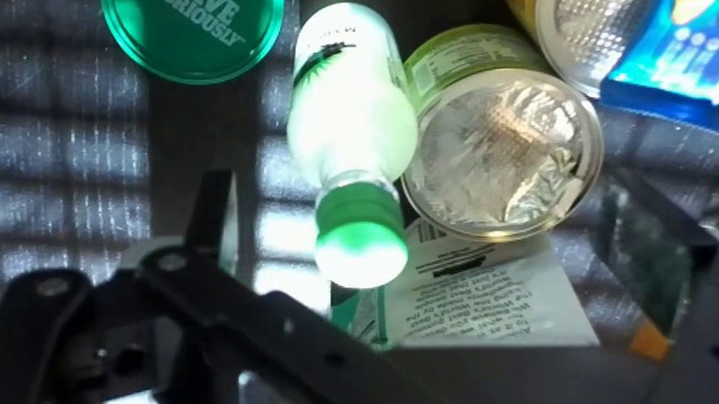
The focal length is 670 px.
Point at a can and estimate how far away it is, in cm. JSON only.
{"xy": [502, 172], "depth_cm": 28.9}
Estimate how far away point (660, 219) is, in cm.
13.3
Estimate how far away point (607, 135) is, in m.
0.348
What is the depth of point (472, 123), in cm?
27.7
